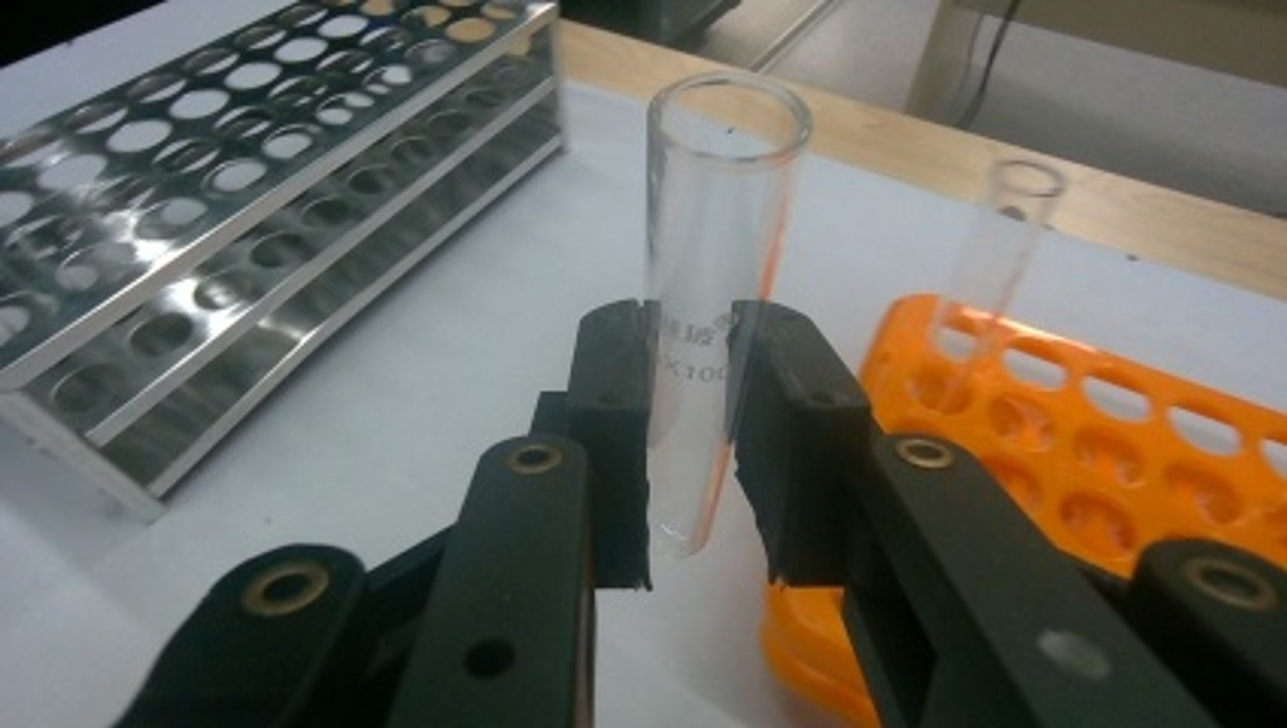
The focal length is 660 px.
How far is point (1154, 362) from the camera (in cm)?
25.6
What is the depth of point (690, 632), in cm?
19.1
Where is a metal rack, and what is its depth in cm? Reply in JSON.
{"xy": [229, 198], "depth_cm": 19.9}
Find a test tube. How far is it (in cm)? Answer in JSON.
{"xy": [1024, 183], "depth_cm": 13.8}
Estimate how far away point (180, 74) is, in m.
0.246
